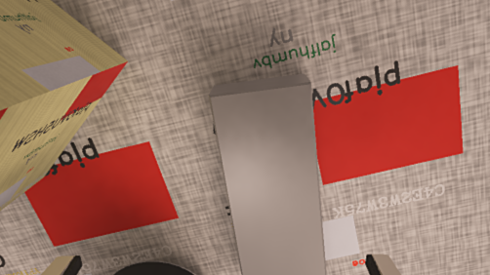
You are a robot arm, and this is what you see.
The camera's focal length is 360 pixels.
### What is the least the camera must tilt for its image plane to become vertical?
Roughly 71 degrees

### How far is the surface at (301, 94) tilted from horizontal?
Roughly 0 degrees

